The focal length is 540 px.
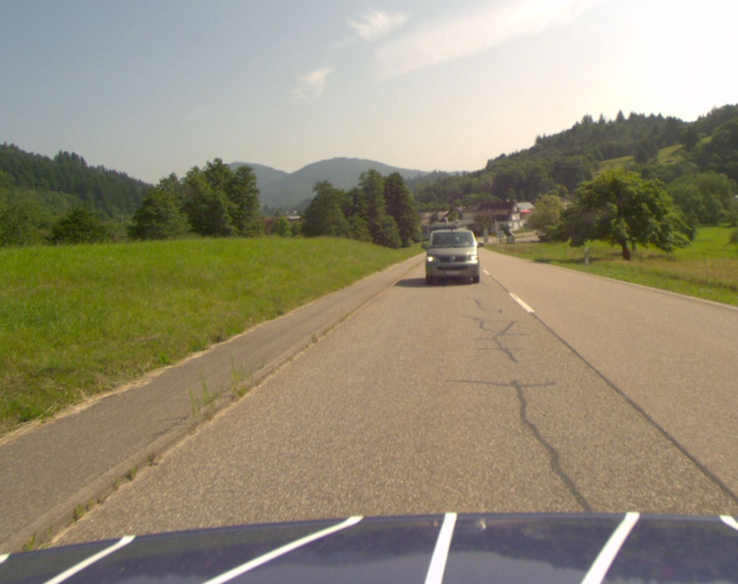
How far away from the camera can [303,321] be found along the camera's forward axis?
11521 mm

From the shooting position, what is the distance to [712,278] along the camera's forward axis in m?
15.8

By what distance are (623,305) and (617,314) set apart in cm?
152

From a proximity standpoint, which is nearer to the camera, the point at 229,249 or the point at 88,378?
the point at 88,378

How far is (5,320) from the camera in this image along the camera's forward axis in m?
7.89

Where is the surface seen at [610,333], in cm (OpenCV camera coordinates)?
(408, 70, 851)

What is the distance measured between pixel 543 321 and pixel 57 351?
774cm

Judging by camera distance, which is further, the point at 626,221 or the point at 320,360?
the point at 626,221

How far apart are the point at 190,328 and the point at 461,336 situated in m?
4.51

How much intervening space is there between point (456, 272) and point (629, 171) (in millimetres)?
19807

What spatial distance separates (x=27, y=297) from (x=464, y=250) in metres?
13.5

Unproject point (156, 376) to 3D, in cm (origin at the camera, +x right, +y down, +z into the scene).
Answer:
(-250, 99, 723)

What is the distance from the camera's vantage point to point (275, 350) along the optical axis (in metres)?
8.57

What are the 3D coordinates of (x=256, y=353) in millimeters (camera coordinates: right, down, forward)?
(-1574, 875, 8544)

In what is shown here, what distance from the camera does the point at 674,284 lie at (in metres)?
15.1

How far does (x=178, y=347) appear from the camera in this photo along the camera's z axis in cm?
838

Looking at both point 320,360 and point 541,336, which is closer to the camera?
point 320,360

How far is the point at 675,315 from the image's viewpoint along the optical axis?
9.88m

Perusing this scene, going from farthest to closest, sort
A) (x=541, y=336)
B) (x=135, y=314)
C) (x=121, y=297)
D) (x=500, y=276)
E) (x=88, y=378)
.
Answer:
(x=500, y=276)
(x=121, y=297)
(x=135, y=314)
(x=541, y=336)
(x=88, y=378)

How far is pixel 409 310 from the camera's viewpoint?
42.0ft

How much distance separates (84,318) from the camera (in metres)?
8.74

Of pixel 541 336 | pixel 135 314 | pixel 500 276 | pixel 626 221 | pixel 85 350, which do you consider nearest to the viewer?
pixel 85 350

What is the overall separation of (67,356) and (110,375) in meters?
0.84
